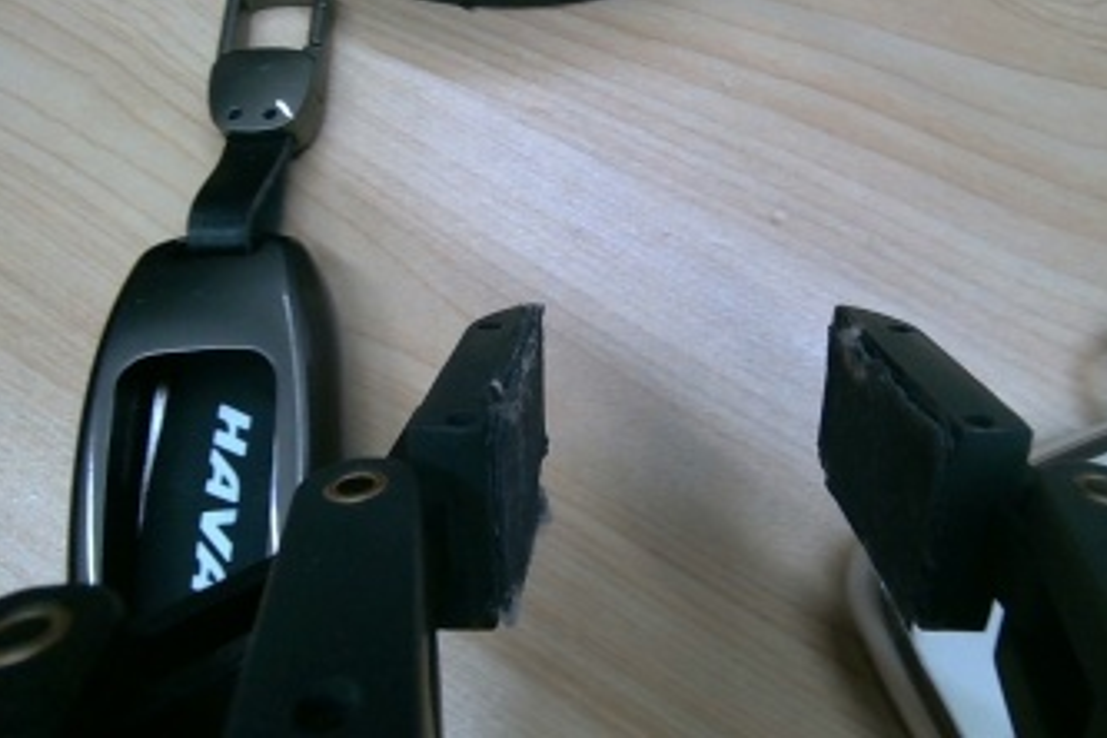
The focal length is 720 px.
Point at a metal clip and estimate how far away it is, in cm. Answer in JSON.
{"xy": [267, 81], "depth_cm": 14.2}
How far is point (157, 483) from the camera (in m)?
0.117
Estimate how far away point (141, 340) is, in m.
0.116
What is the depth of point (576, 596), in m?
0.124
